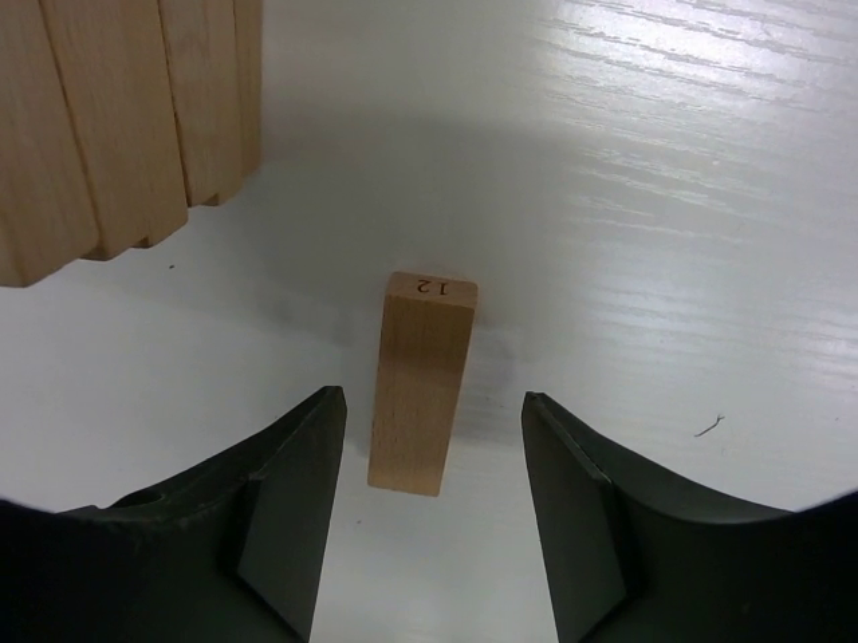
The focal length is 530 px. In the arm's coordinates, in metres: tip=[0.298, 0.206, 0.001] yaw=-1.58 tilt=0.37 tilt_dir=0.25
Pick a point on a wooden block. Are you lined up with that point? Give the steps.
Wooden block: at (426, 324)
Spot straight below the gripper: (429, 399)
Error right in the picture ≈ 0.000 m
Error up in the picture ≈ 0.025 m
Picture right, in the arm's axes = (cos(yaw), sin(yaw)) = (cos(-1.58), sin(-1.58)) = (-0.009, -1.000)
Picture up, in the arm's axes = (-sin(yaw), cos(yaw)) = (1.000, -0.009)
Move = error right × picture right + error up × picture up = 0.000 × (-0.009, -1.000) + 0.025 × (1.000, -0.009) = (0.025, 0.000) m
New position = tip + move = (0.298, 0.206) + (0.025, 0.000) = (0.323, 0.206) m
Length of the move = √(0.025² + 0.000²) = 0.025 m
Lined up (within 0.02 m)? 0.025 ≥ 0.02, so no
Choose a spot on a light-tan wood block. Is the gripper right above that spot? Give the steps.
Light-tan wood block: at (248, 59)
Spot straight below the gripper: (429, 399)
Error right in the picture ≈ -0.041 m
Error up in the picture ≈ 0.088 m
Picture right, in the arm's axes = (cos(yaw), sin(yaw)) = (cos(-1.58), sin(-1.58)) = (-0.009, -1.000)
Picture up, in the arm's axes = (-sin(yaw), cos(yaw)) = (1.000, -0.009)
Move = error right × picture right + error up × picture up = -0.041 × (-0.009, -1.000) + 0.088 × (1.000, -0.009) = (0.088, 0.040) m
New position = tip + move = (0.298, 0.206) + (0.088, 0.040) = (0.386, 0.246) m
Length of the move = √(0.088² + 0.040²) = 0.097 m
Lined up (within 0.02 m)? 0.097 ≥ 0.02, so no
